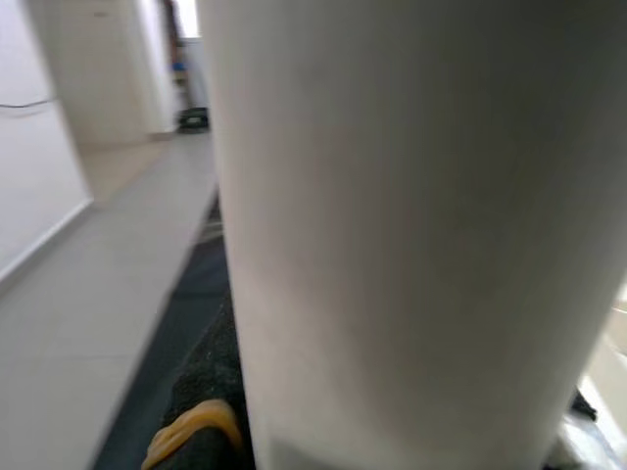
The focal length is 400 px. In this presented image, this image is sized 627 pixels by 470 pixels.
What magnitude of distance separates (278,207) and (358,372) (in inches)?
0.88

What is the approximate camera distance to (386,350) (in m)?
0.045

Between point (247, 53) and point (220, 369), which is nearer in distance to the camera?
point (247, 53)

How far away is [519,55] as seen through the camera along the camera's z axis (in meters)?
0.034

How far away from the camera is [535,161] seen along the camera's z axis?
0.120 feet

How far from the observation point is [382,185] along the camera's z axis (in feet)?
0.127

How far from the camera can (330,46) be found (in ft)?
0.119

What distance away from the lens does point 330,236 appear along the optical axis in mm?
42

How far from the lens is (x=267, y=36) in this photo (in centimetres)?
3.8

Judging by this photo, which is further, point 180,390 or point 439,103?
point 180,390

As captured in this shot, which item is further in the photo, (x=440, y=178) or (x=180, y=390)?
(x=180, y=390)

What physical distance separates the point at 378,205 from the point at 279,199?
0.011 meters

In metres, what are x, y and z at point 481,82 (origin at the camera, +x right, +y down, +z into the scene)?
(0.015, -0.013, 0.034)

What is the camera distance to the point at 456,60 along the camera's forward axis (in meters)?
0.034

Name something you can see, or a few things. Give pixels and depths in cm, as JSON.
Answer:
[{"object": "table leg", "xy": [391, 235], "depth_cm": 4.0}]

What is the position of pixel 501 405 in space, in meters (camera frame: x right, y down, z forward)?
(0.021, 0.020, 0.045)
